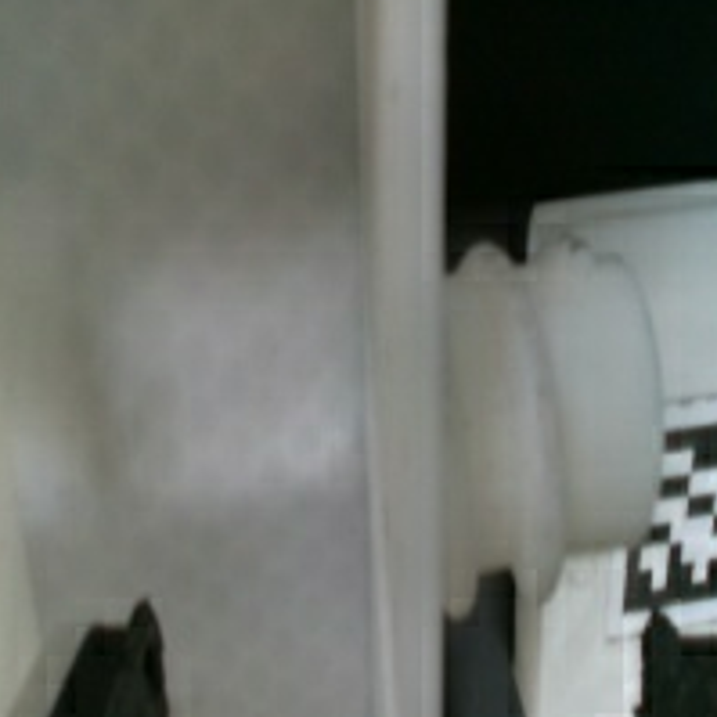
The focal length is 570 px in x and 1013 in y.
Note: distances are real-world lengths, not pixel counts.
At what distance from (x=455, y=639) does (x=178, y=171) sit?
0.231 ft

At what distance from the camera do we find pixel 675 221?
86 mm

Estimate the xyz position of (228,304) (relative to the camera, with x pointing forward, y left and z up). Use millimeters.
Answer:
(92, 21, 5)

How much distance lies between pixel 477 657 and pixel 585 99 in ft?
0.204

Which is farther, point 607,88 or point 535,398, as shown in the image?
point 607,88

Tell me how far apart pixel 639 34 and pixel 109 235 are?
8.4 centimetres

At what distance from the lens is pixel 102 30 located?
8.1 cm

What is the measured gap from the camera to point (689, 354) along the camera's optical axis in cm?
8.9

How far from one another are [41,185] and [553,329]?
0.073 meters

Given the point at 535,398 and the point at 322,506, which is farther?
the point at 322,506

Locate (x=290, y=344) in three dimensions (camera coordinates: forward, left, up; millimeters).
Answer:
(94, 11, 1)

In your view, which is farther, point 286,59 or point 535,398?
point 286,59

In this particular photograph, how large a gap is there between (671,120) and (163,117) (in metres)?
0.080

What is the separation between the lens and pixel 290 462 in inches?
3.89

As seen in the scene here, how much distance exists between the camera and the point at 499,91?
89 millimetres

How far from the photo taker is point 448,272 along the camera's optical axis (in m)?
0.095

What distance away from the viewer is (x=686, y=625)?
0.329 feet

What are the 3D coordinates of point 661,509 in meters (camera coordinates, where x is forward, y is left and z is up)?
(0.095, -0.051, -0.014)

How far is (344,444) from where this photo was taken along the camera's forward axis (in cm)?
9.9

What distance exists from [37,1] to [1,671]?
0.217ft

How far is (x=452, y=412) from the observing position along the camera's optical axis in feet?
0.202
